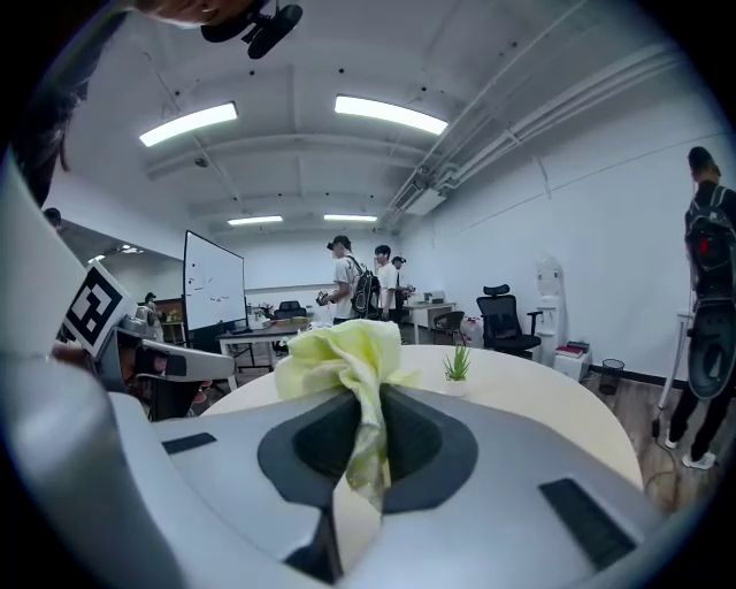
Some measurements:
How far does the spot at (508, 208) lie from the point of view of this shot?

I'd say 6.9 feet.

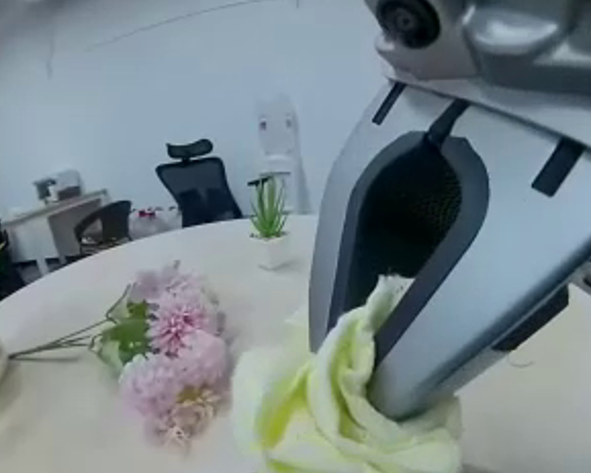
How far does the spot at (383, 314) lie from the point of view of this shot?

I'd say 0.3 feet.

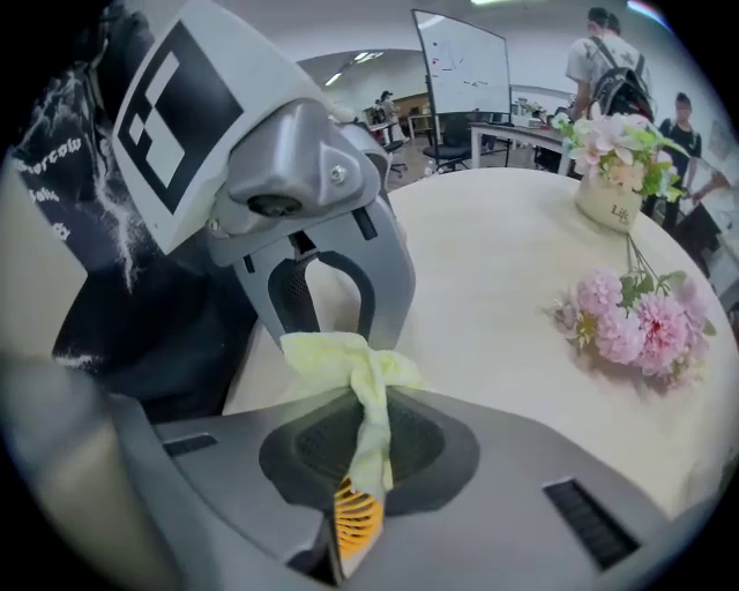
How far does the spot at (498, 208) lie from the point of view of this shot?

I'd say 0.7 feet.

